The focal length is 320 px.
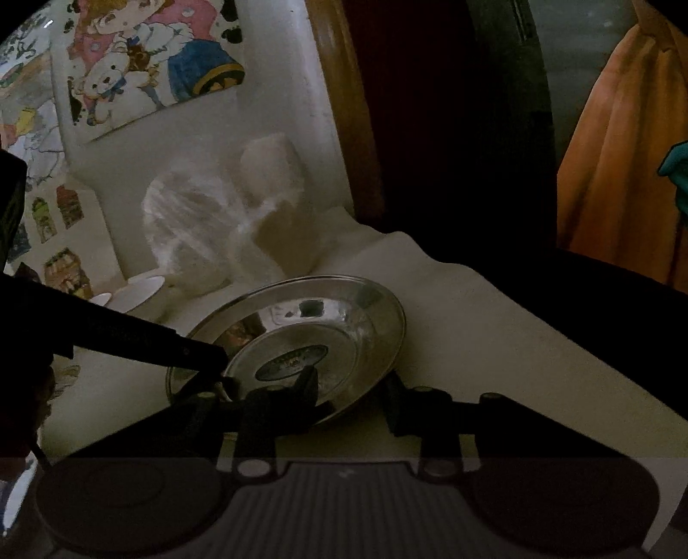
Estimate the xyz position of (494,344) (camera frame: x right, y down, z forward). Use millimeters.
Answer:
(90, 28, 181)

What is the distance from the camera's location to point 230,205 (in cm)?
28.2

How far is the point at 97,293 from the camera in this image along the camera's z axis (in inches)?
14.15

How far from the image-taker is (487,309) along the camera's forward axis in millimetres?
207

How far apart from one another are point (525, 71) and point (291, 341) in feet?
1.487

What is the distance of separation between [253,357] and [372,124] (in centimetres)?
28.0

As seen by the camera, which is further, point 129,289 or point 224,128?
point 224,128

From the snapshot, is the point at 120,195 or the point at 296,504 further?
the point at 120,195

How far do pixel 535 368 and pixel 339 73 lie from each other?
0.357 metres

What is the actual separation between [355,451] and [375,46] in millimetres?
389

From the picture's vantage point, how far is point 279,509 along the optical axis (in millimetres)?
43

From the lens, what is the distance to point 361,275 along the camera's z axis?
0.934 feet

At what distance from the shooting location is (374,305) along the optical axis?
193 millimetres

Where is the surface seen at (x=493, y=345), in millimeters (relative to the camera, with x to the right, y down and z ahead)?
(89, 29, 180)

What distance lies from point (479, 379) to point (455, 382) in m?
0.014

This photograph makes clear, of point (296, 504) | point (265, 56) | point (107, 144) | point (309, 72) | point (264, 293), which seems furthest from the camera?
point (309, 72)

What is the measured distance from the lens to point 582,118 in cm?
28.0

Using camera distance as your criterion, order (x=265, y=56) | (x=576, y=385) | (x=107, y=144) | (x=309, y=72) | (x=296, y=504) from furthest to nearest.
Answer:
(x=309, y=72)
(x=265, y=56)
(x=107, y=144)
(x=576, y=385)
(x=296, y=504)

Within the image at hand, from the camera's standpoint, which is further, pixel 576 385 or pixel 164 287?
pixel 164 287

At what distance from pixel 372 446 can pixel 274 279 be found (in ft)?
0.657

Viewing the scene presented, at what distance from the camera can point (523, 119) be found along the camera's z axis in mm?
354

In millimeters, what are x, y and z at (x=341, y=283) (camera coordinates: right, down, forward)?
(-4, -10, 215)

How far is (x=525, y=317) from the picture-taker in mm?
192
